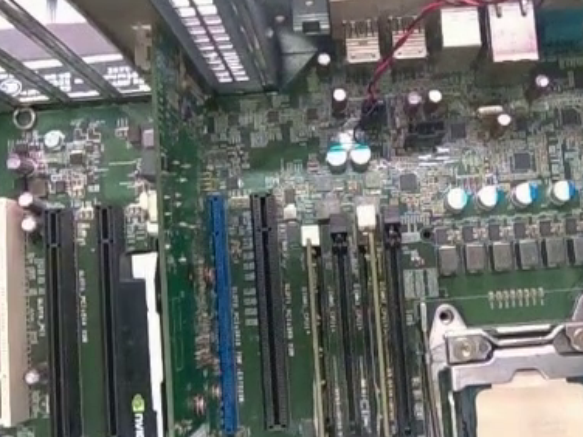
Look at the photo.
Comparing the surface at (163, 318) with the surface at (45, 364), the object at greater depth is the surface at (45, 364).
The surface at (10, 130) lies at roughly 0.261 m from the camera.
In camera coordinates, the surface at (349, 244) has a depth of 0.236 m.
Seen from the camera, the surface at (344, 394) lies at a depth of 0.234 m.
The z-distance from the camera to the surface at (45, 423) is 0.245 m.
